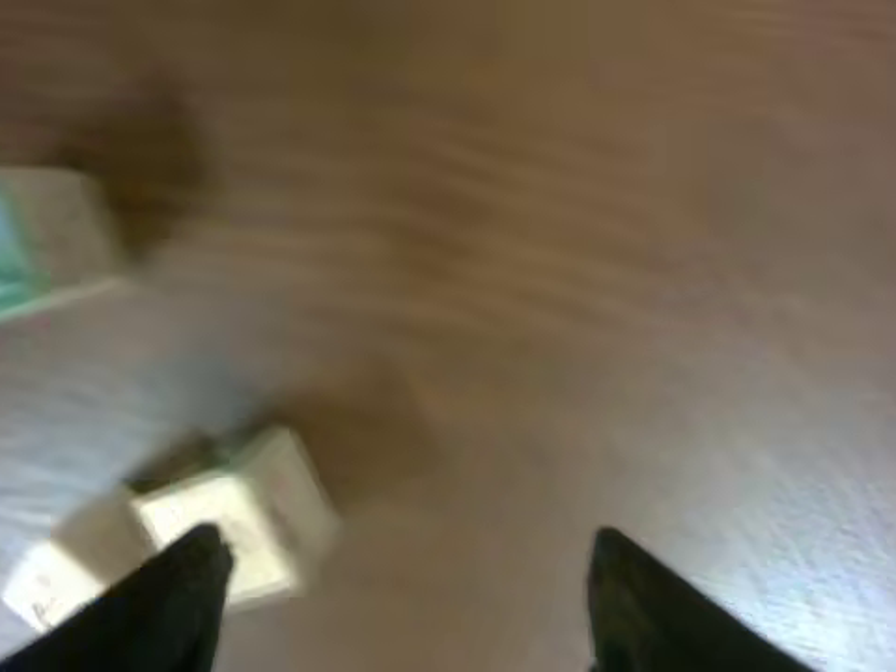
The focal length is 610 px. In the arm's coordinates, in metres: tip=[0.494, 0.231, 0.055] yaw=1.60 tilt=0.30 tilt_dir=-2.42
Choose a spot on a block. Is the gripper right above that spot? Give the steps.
Block: pixel (4, 230)
Spot straight below the gripper: (450, 425)
Offset right in the image ≈ -0.095 m
Offset up in the image ≈ 0.049 m
Image right, in the arm's axes = (cos(yaw), sin(yaw)) = (cos(1.60), sin(1.60)) = (-0.029, 1.000)
Image up, in the arm's axes = (-sin(yaw), cos(yaw)) = (-1.000, -0.029)
Move = offset right × image right + offset up × image up = -0.095 × (-0.029, 1.000) + 0.049 × (-1.000, -0.029) = (-0.046, -0.096) m
Target = tip + move = (0.494, 0.231) + (-0.046, -0.096) = (0.448, 0.135) m
Distance to move = √((-0.046)² + (-0.096)²) = 0.106 m
Lined up (within 0.02 m)? 0.106 ≥ 0.02, so no
